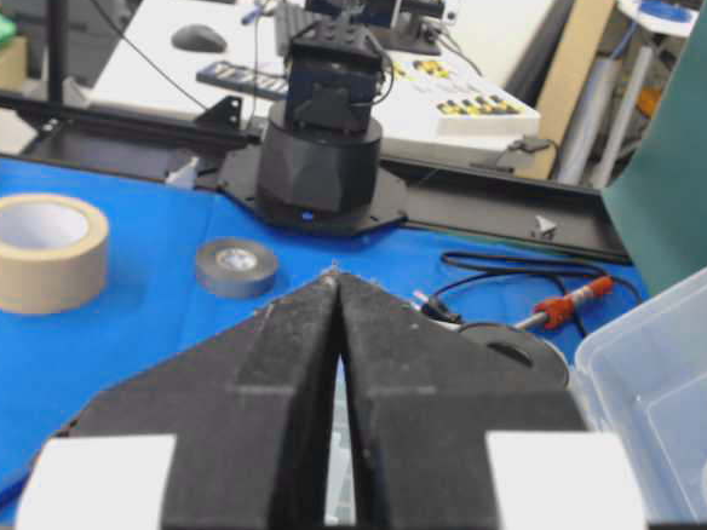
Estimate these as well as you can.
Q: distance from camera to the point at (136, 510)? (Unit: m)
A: 0.077 meters
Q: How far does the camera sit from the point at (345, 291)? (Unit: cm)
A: 14.3 centimeters
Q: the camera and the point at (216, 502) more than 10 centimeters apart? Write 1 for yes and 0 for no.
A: 0
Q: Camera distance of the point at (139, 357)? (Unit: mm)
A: 575 millimeters
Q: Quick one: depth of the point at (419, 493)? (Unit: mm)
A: 78 millimeters
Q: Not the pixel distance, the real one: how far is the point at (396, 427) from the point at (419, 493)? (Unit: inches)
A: 0.3 inches
